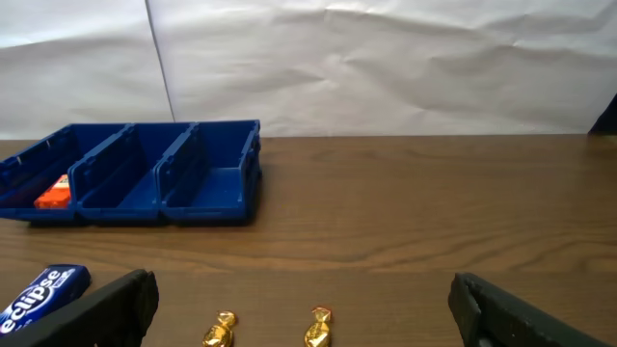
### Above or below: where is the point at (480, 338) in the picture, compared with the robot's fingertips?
below

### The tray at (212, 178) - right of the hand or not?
no

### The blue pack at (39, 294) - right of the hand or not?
no

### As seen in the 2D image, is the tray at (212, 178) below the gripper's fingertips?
no

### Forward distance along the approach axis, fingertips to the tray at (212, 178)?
~35.2 centimetres

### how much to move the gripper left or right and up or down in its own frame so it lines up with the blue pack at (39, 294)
left 23.7 centimetres, then down 14.7 centimetres

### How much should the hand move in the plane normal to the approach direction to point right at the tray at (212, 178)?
left 15.3 centimetres, then down 16.1 centimetres

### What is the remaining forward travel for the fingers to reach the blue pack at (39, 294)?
~11.5 centimetres

